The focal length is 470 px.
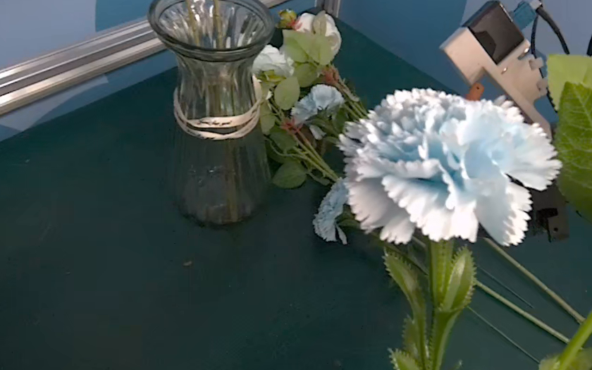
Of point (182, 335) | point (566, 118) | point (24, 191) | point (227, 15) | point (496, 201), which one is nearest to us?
point (496, 201)

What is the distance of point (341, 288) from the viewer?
19.28 inches

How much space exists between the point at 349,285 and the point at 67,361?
0.789 feet

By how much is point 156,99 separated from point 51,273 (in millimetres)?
234

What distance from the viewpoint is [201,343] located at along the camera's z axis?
0.451 m

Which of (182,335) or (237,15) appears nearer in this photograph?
(237,15)

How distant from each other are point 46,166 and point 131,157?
7.6 centimetres

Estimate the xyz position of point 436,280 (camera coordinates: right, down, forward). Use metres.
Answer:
(0.054, 0.034, 0.174)

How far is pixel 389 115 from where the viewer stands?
0.146 metres

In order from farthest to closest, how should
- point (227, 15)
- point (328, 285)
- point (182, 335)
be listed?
point (328, 285) > point (182, 335) > point (227, 15)

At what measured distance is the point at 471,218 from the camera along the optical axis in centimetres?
13.4

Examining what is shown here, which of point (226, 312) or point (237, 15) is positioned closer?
point (237, 15)

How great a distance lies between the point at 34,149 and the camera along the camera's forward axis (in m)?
0.573

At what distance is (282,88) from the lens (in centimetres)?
60.0

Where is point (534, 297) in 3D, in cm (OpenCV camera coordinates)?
(26.7, 12.0, 49.3)

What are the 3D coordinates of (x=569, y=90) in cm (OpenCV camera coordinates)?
(11.0, -3.5, 17.1)

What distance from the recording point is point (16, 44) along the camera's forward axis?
1.773 feet

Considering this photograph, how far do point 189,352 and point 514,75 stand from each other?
1.126 ft

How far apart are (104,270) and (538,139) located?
43.5 centimetres

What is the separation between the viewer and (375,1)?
0.772 m

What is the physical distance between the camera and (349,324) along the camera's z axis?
1.530 feet

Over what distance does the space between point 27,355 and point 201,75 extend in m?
0.248

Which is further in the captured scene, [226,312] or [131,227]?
[131,227]
